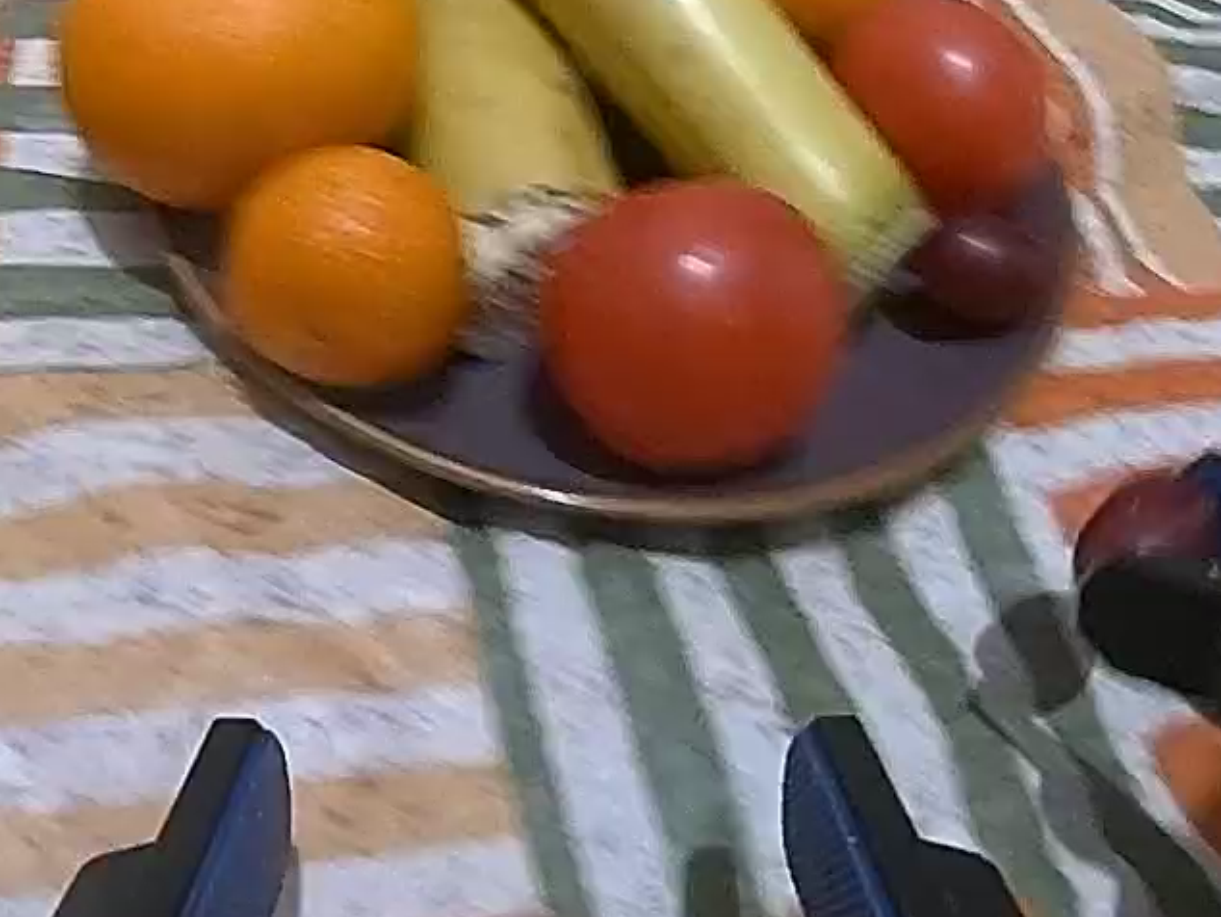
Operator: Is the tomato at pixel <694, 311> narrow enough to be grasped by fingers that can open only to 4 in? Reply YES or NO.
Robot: YES
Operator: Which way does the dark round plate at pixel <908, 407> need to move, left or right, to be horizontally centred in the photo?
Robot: left
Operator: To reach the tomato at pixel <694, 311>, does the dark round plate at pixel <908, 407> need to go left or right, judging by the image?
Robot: left
